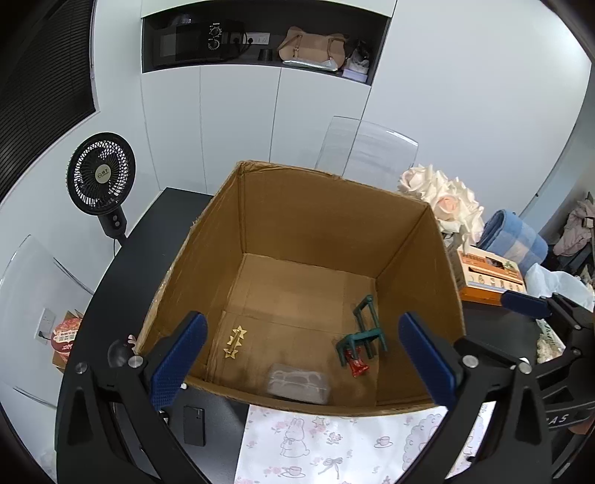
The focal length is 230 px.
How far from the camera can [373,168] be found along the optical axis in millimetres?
1109

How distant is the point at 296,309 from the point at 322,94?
3.224 ft

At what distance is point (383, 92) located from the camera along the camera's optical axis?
0.85 meters

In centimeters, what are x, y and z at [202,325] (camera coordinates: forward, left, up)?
(10.5, 5.2, -4.1)

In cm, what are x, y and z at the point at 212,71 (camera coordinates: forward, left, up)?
(82.6, 45.2, 86.9)

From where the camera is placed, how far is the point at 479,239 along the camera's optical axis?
342 mm

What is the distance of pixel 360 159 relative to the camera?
1111 millimetres

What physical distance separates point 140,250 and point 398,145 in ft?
3.49

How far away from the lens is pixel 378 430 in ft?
0.91

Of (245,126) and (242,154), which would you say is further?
(242,154)

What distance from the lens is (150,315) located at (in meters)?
0.14

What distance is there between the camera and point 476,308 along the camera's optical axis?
1.531 feet

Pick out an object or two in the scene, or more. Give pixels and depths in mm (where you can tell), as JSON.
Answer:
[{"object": "red candy packet", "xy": [356, 362], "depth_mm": 334}, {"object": "open cardboard box", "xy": [319, 209], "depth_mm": 342}, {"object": "small green toy chair", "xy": [362, 331]}, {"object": "gold star clip", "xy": [234, 341], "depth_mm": 331}, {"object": "dark card", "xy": [194, 424], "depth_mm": 239}, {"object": "clear plastic case", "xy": [299, 382]}]

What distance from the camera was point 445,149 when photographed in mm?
996

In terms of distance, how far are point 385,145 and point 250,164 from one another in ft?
2.93

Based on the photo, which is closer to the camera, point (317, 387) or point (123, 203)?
point (317, 387)

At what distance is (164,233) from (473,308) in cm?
80.0

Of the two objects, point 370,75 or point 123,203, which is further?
point 123,203
